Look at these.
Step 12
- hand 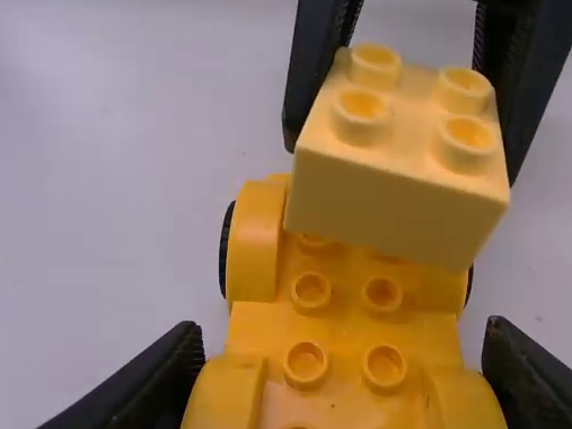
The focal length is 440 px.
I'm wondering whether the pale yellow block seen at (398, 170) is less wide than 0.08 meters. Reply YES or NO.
YES

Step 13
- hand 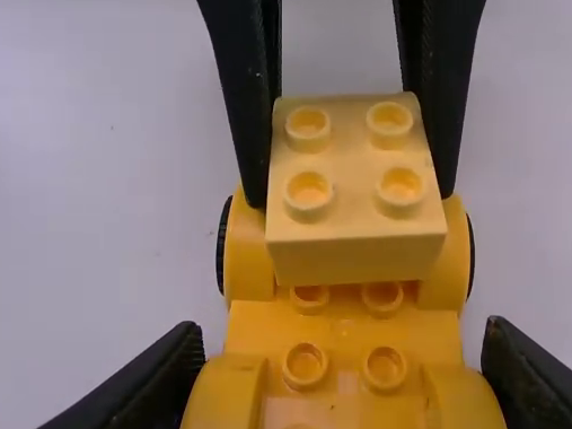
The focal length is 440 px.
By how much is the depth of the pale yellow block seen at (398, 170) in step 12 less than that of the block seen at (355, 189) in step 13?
0.020 meters

